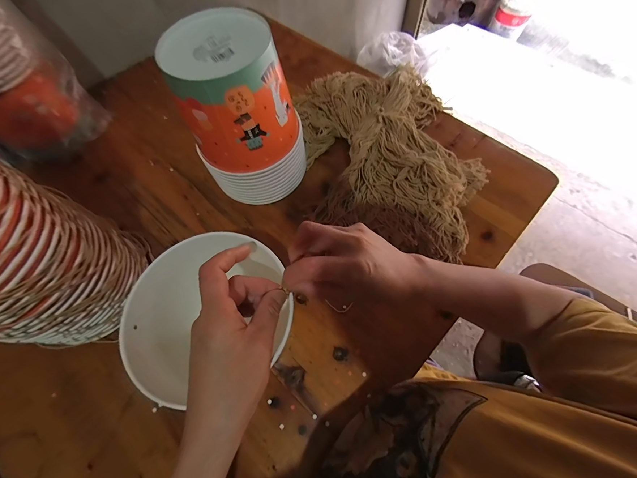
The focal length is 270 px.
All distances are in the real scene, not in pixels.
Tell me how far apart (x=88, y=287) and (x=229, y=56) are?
1.033ft

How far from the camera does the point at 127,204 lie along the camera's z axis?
468mm

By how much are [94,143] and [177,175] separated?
19.5cm

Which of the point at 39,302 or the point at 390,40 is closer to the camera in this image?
the point at 39,302

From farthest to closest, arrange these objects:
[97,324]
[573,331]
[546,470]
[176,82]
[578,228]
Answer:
[578,228] → [97,324] → [176,82] → [573,331] → [546,470]

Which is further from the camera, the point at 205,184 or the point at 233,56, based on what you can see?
the point at 205,184

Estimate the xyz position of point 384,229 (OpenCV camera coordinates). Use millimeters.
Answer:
(100, -15, 406)

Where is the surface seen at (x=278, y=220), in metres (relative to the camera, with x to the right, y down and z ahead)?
(-0.067, -0.031, 0.451)

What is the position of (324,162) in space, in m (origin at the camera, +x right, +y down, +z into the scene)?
(0.010, -0.141, 0.492)

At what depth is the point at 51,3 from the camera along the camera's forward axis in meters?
0.503

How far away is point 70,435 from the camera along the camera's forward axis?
1.102 ft

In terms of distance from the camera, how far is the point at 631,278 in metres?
1.074

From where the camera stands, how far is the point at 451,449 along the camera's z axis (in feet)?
0.670

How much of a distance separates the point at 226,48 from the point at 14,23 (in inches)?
13.94

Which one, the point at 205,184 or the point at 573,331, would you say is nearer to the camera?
the point at 573,331

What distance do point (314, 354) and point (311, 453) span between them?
0.110 metres

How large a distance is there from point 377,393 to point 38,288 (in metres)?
0.389

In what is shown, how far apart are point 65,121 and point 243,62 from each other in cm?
41.8

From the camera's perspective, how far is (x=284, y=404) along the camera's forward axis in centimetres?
34.2

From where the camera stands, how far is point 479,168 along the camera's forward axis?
1.463 feet

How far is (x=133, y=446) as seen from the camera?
332 mm

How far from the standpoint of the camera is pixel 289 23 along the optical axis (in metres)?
0.876

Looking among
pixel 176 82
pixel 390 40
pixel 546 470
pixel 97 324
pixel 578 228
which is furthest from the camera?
pixel 578 228
